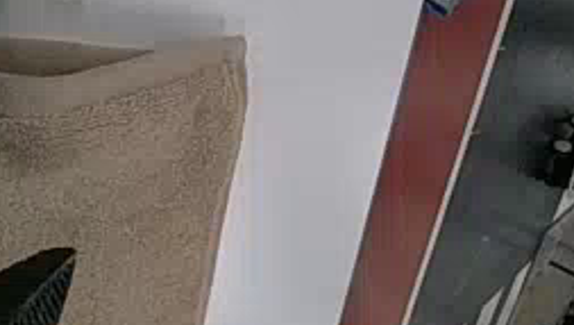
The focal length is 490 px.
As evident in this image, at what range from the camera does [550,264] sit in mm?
6335

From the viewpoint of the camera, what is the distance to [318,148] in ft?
1.264

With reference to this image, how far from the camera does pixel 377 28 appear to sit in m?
0.372

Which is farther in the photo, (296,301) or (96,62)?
(296,301)

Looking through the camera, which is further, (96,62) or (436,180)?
(436,180)

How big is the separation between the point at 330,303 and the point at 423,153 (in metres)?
2.174

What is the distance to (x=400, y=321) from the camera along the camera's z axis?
338.6 cm

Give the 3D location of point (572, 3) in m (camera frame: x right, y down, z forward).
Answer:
(2.063, -1.148, 3.498)

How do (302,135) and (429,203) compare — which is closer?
(302,135)

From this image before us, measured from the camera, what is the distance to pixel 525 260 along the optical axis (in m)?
5.932

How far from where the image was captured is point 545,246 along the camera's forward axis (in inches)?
244.78

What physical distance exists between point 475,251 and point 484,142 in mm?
1258

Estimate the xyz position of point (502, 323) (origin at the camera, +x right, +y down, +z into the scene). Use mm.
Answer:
(2587, 1925, 6138)

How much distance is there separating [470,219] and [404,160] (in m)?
1.515

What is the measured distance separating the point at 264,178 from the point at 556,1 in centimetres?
353.8

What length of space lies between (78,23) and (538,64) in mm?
3770

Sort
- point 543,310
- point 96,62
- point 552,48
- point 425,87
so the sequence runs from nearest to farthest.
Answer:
point 96,62 < point 425,87 < point 552,48 < point 543,310

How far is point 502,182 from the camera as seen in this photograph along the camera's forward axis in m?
3.947

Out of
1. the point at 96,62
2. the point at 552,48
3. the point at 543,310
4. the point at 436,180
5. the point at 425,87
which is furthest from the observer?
the point at 543,310

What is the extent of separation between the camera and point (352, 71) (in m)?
0.375

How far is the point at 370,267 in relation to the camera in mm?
2634

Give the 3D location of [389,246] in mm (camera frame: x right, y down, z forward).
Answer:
(548, 447, 2715)

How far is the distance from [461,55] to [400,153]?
596 mm
